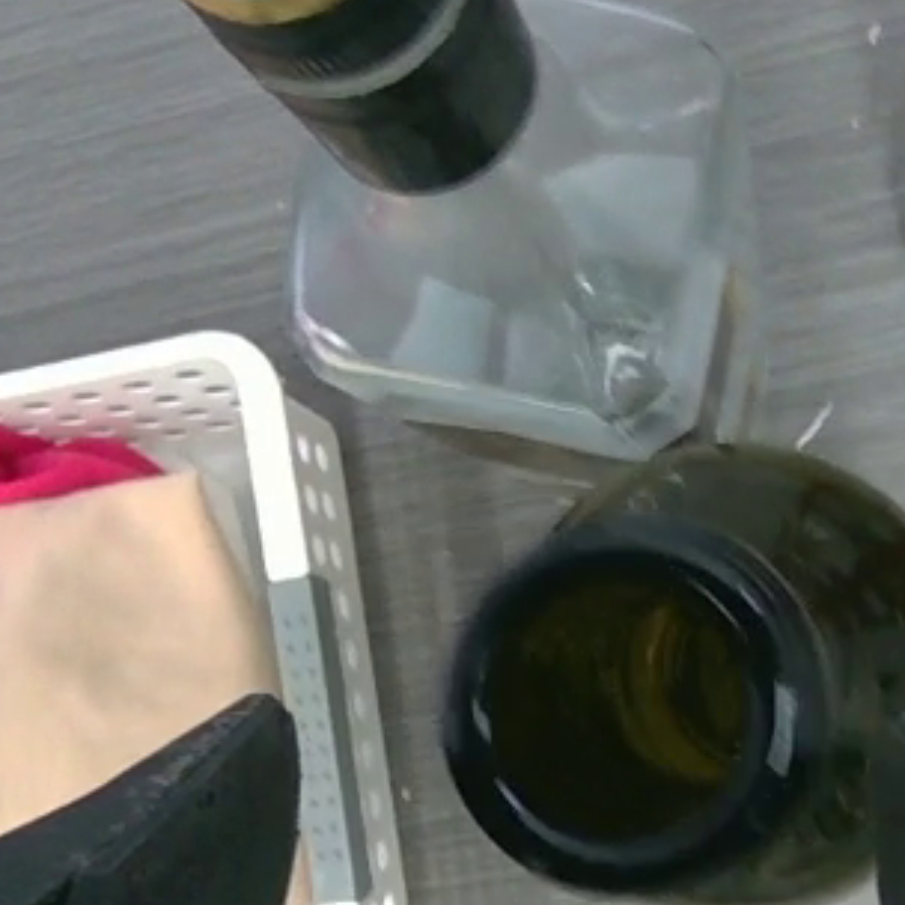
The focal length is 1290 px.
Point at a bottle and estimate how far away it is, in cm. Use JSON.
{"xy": [522, 227], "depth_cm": 17.0}
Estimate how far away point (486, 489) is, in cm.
39.3
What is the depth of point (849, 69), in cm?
38.2
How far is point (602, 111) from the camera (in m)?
0.179
